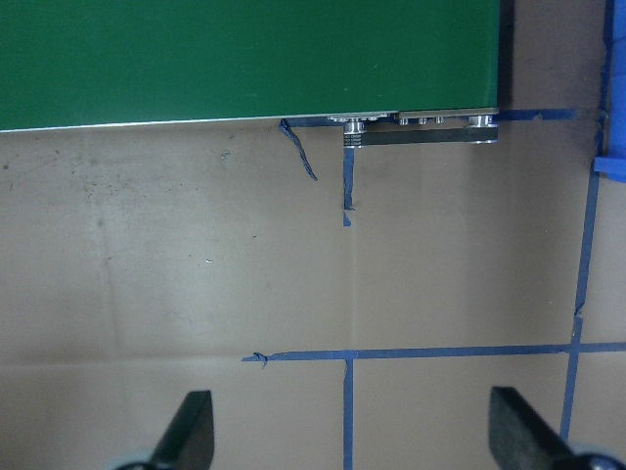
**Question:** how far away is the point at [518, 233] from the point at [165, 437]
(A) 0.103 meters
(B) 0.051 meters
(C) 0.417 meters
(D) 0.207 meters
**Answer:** (C)

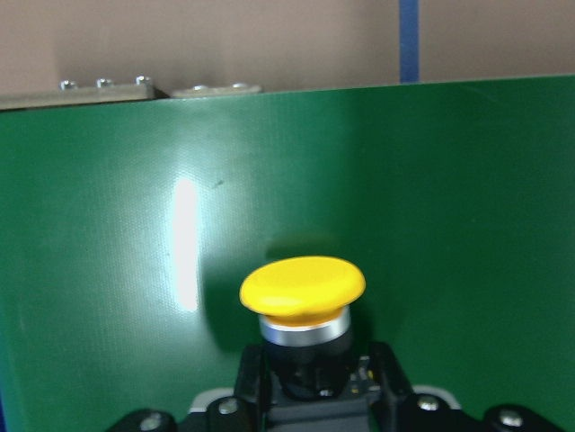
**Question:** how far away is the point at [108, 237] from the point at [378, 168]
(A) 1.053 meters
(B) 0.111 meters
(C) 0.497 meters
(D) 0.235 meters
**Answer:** (B)

